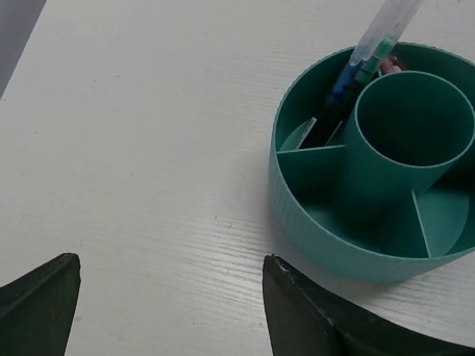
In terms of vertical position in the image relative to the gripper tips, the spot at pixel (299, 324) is further down.
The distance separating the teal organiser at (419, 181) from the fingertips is 6.2 inches.
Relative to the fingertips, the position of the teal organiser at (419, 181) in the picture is higher.
